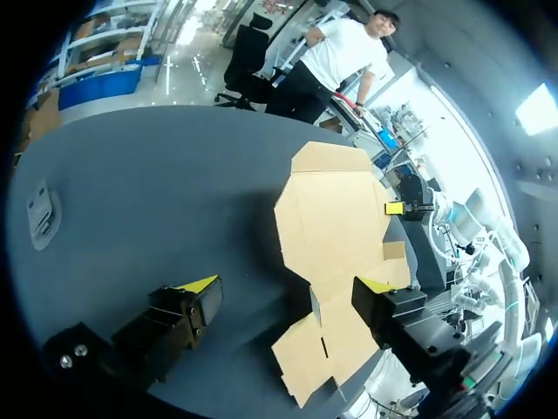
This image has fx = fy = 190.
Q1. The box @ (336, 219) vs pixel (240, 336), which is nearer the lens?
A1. pixel (240, 336)

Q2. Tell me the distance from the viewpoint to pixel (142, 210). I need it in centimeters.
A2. ~18.6 cm

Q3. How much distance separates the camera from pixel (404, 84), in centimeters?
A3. ~284.5 cm

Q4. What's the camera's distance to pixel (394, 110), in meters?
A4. ~3.503 m

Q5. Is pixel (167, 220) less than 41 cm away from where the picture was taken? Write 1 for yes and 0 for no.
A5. 1

